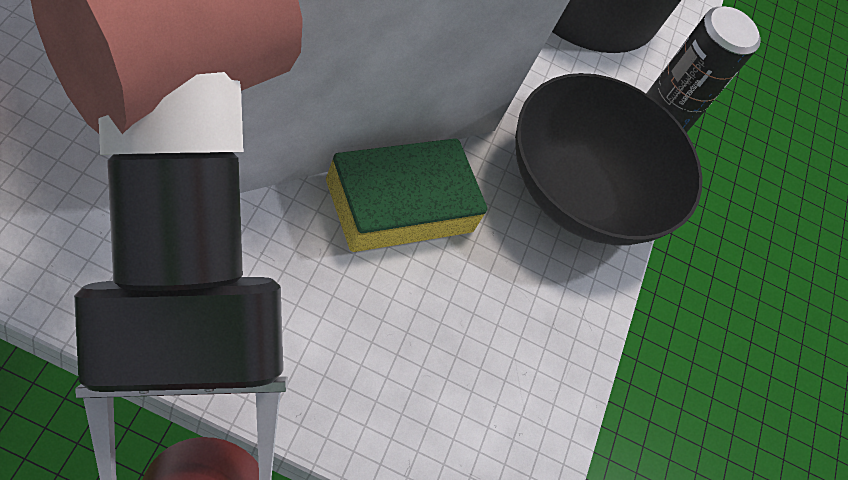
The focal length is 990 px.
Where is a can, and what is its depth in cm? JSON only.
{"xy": [706, 64], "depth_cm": 84.6}
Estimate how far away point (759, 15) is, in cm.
245.7
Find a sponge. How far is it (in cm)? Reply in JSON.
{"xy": [404, 194], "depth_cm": 77.4}
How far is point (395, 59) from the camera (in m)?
0.709
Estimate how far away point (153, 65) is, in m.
0.471
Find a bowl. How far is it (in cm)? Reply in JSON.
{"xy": [606, 160], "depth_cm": 89.5}
